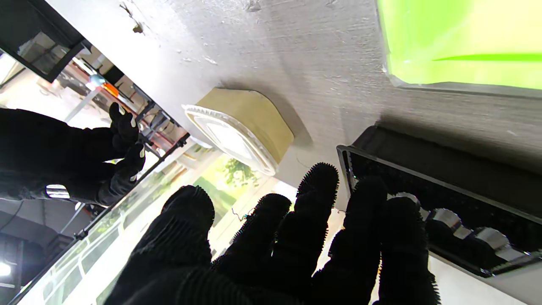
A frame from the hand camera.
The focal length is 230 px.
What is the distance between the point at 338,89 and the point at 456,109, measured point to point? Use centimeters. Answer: Around 8.2 centimeters.
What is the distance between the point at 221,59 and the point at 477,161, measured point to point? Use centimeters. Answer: Around 26.4 centimeters.
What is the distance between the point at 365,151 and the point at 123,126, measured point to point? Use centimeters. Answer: Around 25.2 centimeters.
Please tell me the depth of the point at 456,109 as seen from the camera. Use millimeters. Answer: Somewhere near 138 millimeters.
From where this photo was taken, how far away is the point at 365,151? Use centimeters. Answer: Depth: 17.8 centimeters.
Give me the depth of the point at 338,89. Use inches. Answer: Depth: 7.5 inches.
